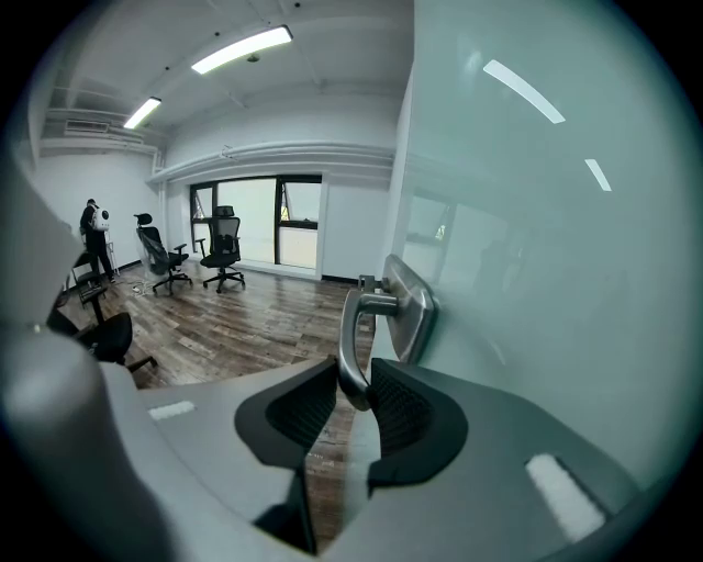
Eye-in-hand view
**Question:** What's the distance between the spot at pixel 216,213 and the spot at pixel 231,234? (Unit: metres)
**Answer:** 0.4

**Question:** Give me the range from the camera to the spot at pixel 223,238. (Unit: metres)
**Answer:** 2.2

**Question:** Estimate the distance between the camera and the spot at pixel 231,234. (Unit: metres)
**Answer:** 2.2

